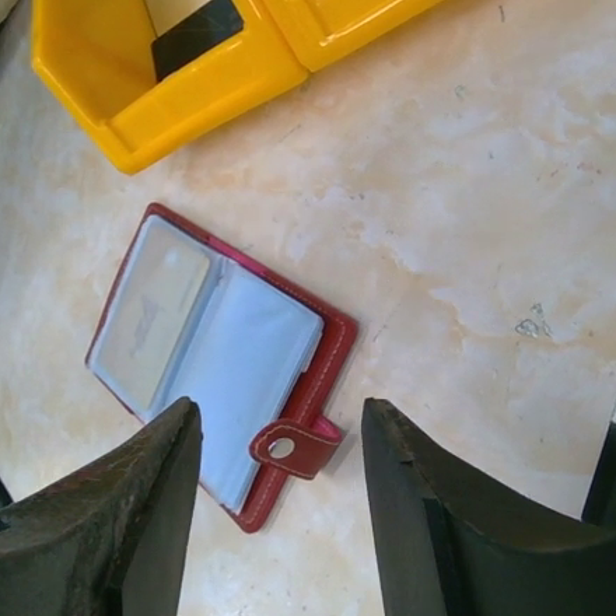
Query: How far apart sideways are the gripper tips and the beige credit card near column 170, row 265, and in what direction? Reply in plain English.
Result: The lateral offset of the beige credit card near column 170, row 265 from the gripper fingertips is 6.2 cm to the left.
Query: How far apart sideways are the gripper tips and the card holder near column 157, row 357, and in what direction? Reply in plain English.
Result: The lateral offset of the card holder near column 157, row 357 from the gripper fingertips is 6.8 cm to the left.
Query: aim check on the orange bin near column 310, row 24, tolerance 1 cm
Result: No
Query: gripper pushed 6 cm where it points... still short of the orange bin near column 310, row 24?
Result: Yes
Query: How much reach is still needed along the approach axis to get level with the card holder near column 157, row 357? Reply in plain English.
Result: Projected onto the approach axis, the distance from the fingertips to the card holder near column 157, row 357 comes to 10.5 cm.
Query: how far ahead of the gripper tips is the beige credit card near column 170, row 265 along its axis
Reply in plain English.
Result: In the gripper's forward direction, the gap from the tips to the beige credit card near column 170, row 265 measures 14.2 cm.
